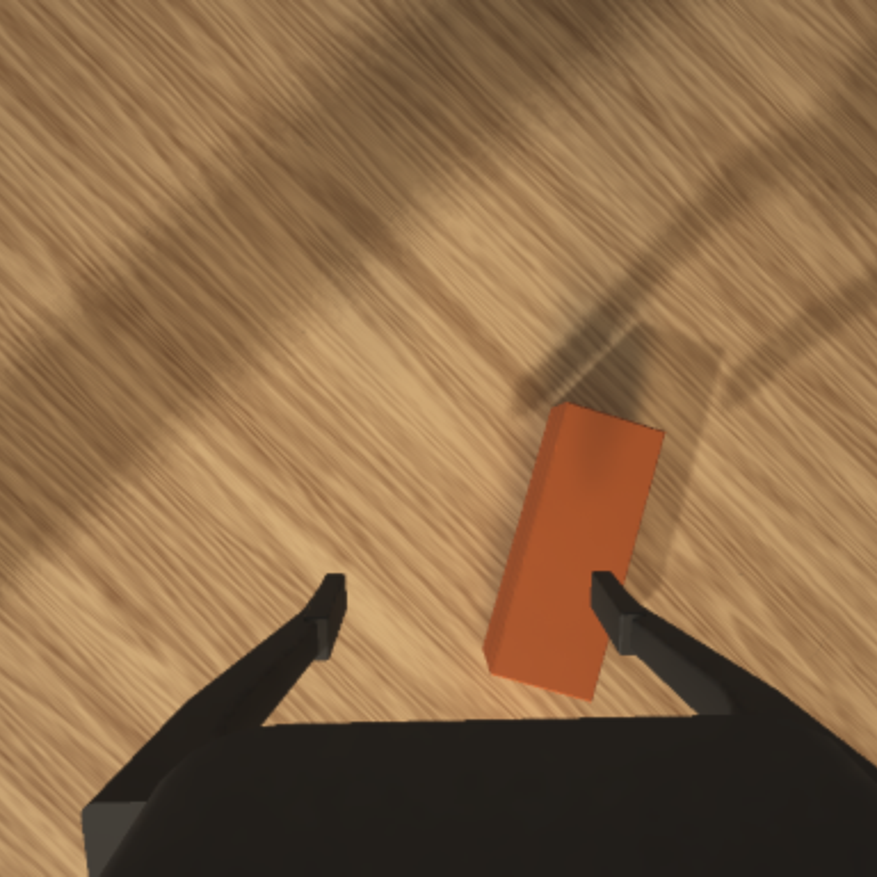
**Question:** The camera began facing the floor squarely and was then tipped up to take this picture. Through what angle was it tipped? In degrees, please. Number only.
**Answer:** 3

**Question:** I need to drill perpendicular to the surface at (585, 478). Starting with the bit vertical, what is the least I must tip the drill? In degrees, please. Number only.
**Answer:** 0

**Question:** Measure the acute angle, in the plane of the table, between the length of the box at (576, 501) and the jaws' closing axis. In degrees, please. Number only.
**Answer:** 73

